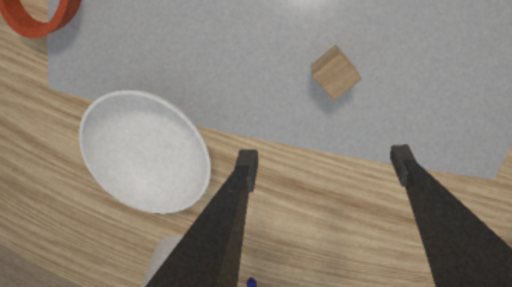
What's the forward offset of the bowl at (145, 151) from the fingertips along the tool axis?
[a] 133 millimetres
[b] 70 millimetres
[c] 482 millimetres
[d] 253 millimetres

[a]

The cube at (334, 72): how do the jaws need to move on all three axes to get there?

15 millimetres right; 2 millimetres up; 110 millimetres forward

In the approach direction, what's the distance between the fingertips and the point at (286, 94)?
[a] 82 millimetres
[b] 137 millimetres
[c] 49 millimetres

[b]

